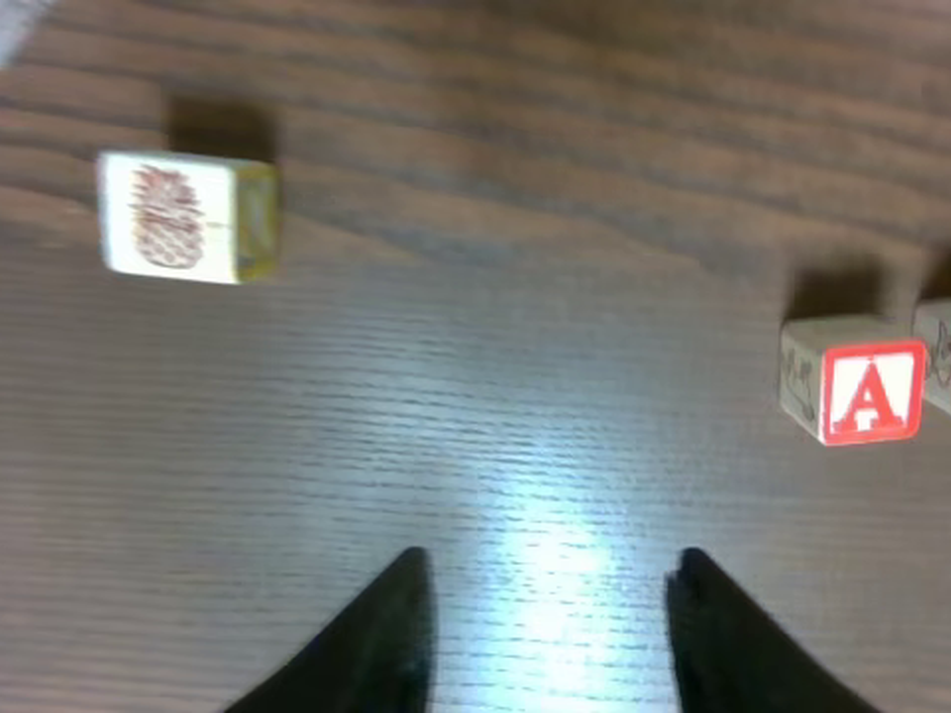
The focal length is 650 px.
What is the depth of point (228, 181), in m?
0.15
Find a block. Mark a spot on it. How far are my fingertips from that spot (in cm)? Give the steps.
Where the fingertips would meet: pixel (539, 585), depth ≈ 9.5 cm
Block: pixel (850, 367), depth ≈ 17.8 cm
Forward = object depth − fingertip depth = 17.8 − 9.5 = 8.3 cm
Right of the fingertips ≈ 8.6 cm
Down from the fingertips ≈ -3.1 cm
Total distance = √(forward² + right² + down²) = √(8.3² + 8.6² + (-3.1)²) = 12.3 cm
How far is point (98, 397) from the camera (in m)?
0.20
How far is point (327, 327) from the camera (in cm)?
19.7
